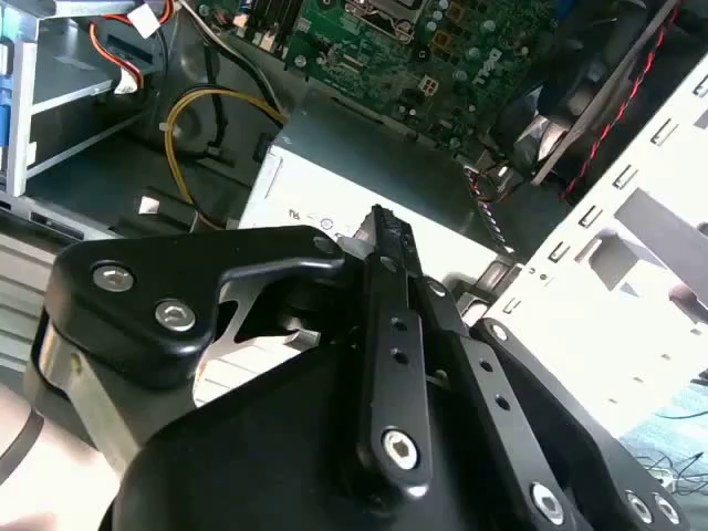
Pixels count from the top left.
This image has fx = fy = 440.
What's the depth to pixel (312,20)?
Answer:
30.4 cm
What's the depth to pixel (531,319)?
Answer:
44.9 cm
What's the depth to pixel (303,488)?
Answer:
6.0 cm
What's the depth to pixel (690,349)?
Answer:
46.4 cm
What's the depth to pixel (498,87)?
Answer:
32.2 cm
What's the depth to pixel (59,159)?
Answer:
25.3 cm
